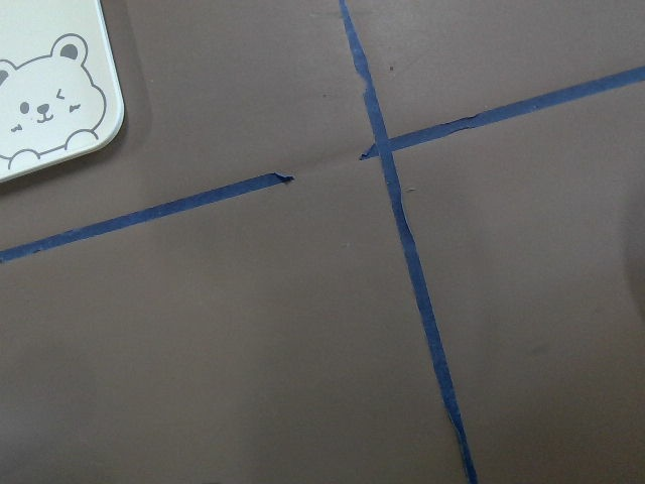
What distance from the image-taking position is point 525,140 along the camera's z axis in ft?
1.112

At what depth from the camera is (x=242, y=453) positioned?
354 mm

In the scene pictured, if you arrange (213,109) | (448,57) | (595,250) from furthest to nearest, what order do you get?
(213,109)
(448,57)
(595,250)

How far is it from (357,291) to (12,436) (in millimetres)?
309

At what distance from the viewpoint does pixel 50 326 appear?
0.383m

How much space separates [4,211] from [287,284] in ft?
0.835

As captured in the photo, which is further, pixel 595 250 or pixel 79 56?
pixel 79 56

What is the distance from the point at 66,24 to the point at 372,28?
0.263 m

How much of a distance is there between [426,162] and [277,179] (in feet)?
0.376

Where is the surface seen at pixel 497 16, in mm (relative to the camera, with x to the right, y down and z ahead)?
(130, -168, 348)

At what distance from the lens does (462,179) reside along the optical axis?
0.344m

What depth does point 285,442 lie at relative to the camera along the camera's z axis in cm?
35.0

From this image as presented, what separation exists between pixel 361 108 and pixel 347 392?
215mm

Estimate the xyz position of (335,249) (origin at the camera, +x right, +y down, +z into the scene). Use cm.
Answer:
(0.9, 0.7, 35.4)

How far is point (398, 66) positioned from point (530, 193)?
0.137 meters

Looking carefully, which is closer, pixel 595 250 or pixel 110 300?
pixel 595 250

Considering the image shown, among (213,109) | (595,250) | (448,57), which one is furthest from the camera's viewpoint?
(213,109)

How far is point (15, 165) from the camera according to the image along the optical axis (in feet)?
1.297

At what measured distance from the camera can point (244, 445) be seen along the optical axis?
0.355 meters

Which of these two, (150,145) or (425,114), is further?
(150,145)

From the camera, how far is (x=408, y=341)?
0.342 m

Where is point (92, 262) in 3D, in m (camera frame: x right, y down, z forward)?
(-0.190, 0.018, 0.382)

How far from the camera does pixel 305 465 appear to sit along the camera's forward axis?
34.7cm
